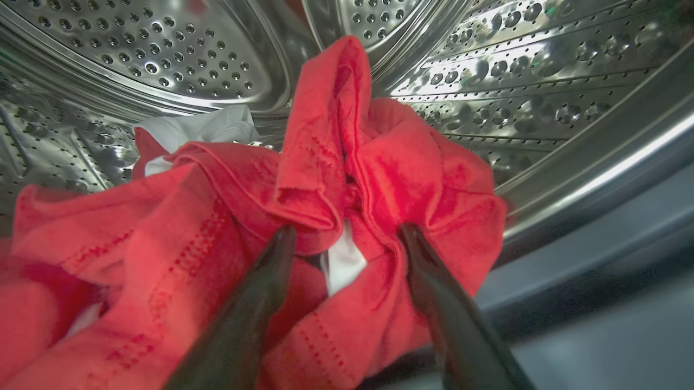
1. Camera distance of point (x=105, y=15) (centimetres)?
22.3
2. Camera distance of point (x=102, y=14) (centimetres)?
22.3
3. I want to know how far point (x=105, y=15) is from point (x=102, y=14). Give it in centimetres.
0.4
